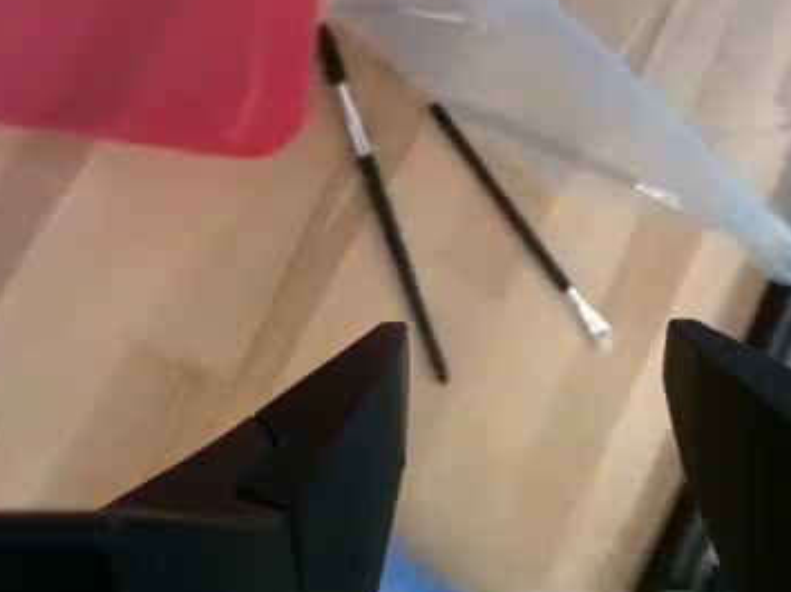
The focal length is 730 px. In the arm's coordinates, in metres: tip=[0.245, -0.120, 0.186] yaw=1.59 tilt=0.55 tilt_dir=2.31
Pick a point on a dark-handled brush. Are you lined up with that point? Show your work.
Dark-handled brush: pixel (331, 61)
Spot straight below the gripper: (302, 277)
Offset right in the image ≈ 0.011 m
Offset up in the image ≈ 0.086 m
Image right, in the arm's axes = (cos(yaw), sin(yaw)) = (cos(1.59), sin(1.59)) = (-0.019, 1.000)
Image up, in the arm's axes = (-sin(yaw), cos(yaw)) = (-1.000, -0.019)
Move = offset right × image right + offset up × image up = 0.011 × (-0.019, 1.000) + 0.086 × (-1.000, -0.019) = (-0.086, 0.009) m
Target = tip + move = (0.245, -0.120) + (-0.086, 0.009) = (0.159, -0.111) m
Distance to move = √((-0.086)² + 0.009²) = 0.086 m
Lined up (within 0.02 m)? 0.086 ≥ 0.02, so no
